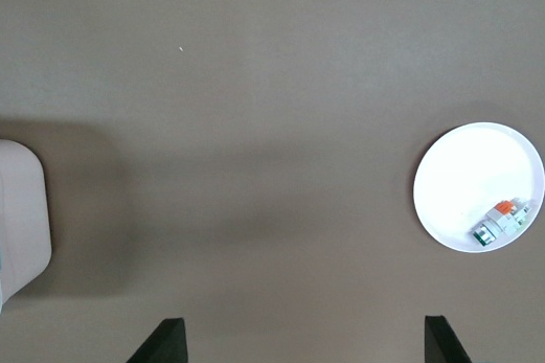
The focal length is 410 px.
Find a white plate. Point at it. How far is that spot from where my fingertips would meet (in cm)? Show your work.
Where the fingertips would meet: at (305, 324), depth ≈ 16.4 cm
White plate: at (483, 164), depth ≈ 56.5 cm
Forward = object depth - fingertip depth = 56.5 - 16.4 = 40.1 cm
Right of the fingertips ≈ 22.3 cm
Down from the fingertips ≈ -7.7 cm
Total distance = √(forward² + right² + down²) = √(40.1² + 22.3² + (-7.7)²) = 46.5 cm
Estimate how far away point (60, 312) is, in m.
0.59
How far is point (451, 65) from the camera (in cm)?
54.2
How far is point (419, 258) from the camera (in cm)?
59.4
